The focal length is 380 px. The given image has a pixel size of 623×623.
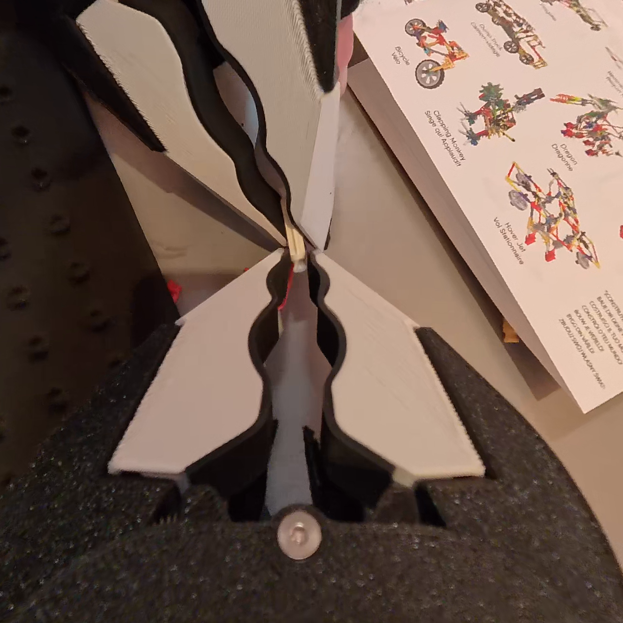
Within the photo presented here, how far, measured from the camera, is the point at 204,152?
12.2 cm

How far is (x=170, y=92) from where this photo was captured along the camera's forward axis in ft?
0.359

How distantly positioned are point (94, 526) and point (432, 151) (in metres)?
0.163

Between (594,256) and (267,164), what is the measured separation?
14.5 cm

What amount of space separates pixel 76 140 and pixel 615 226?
0.232 m

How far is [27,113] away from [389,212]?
165 mm

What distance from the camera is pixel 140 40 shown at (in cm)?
10.0

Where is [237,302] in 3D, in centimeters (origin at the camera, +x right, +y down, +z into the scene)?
(-2.1, -0.3, 10.3)

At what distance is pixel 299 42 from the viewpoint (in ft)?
0.307

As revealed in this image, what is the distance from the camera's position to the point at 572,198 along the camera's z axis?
16.0 centimetres

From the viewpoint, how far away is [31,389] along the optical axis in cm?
14.0

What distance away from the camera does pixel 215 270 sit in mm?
169

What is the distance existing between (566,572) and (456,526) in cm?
1.4

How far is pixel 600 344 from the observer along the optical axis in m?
0.151

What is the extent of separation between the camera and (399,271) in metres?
0.174

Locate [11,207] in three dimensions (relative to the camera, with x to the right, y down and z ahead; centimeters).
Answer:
(-12.2, -4.3, 14.8)

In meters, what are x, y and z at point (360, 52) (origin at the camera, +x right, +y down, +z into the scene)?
(0.025, -0.135, 0.188)
